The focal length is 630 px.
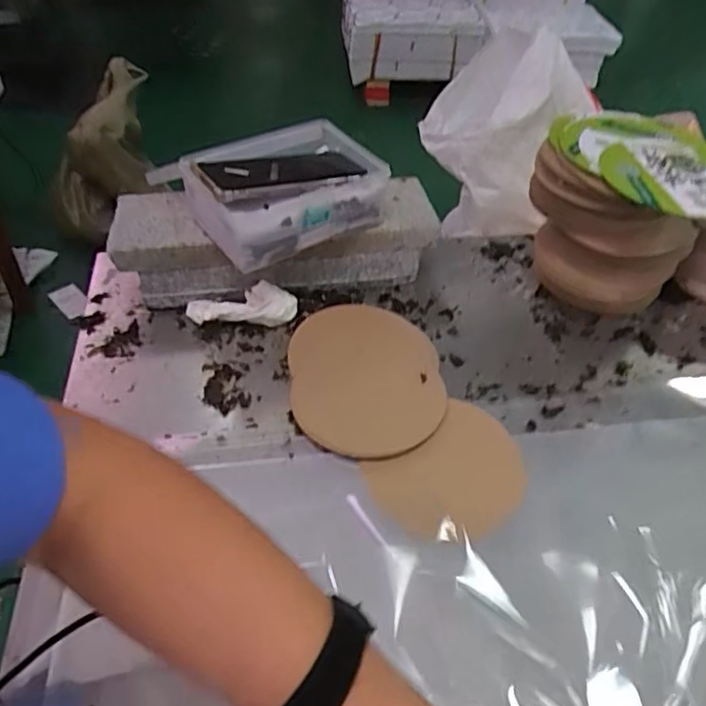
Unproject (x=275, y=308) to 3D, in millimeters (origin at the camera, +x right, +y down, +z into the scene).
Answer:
(-79, -46, 646)

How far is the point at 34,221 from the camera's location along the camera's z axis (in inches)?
65.70

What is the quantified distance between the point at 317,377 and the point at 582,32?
7.661 ft

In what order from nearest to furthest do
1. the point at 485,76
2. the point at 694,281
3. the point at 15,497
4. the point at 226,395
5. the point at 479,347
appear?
the point at 15,497 < the point at 226,395 < the point at 479,347 < the point at 694,281 < the point at 485,76

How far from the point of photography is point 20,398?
271 mm

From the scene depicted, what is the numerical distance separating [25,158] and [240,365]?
53.20 inches

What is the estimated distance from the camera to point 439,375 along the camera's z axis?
2.006 ft

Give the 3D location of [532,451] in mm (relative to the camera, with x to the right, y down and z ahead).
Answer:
(162, 89, 566)

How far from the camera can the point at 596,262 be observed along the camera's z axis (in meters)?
0.678

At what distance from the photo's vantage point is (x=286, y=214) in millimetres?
598

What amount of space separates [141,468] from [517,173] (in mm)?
1219

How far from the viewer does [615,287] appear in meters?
0.681

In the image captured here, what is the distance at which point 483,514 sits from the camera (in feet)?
1.716

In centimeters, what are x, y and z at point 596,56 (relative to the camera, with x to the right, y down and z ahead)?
(95.9, -116.8, 247.5)

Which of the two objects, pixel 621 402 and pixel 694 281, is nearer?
pixel 621 402

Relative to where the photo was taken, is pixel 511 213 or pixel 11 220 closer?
pixel 511 213

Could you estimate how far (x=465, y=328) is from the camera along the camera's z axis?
0.687 meters

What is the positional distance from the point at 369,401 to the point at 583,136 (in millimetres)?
361

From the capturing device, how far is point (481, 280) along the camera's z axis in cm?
74.5

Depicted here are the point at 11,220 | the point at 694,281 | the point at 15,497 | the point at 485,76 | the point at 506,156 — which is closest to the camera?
the point at 15,497

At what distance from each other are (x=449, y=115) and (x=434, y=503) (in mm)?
1202

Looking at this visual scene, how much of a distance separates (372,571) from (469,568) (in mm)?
78

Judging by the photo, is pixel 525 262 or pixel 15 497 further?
pixel 525 262
